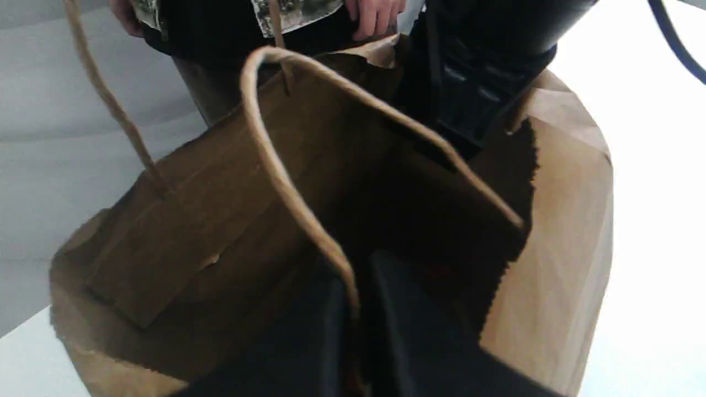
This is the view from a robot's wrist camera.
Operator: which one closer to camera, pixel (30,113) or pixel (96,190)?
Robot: pixel (30,113)
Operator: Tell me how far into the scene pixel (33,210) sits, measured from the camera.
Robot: 1158mm
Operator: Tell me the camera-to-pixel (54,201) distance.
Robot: 1175mm
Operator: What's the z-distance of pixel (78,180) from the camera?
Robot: 1182mm
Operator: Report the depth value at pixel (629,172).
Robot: 498mm
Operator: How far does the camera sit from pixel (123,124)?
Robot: 1157mm
